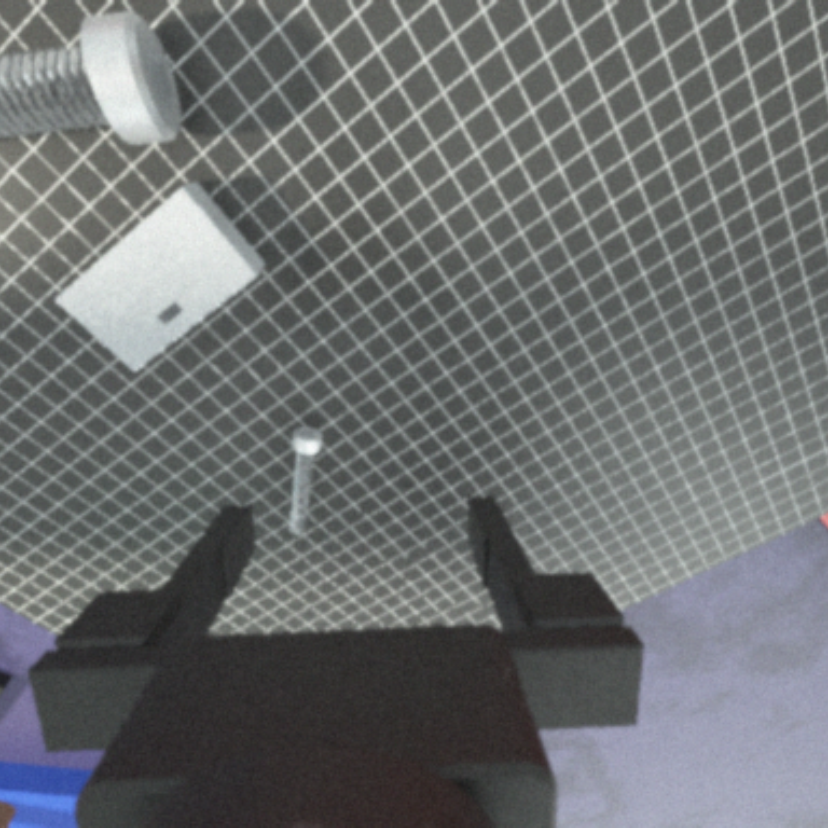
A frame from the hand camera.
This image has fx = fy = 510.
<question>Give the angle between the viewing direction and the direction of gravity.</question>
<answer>Approx. 31°</answer>
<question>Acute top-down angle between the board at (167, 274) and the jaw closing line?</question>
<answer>Approx. 34°</answer>
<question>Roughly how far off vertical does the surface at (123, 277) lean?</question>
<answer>Approx. 90°</answer>
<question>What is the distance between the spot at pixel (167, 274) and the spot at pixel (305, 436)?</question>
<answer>Approx. 0.086 metres</answer>
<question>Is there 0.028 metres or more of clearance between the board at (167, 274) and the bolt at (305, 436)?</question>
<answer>Yes</answer>
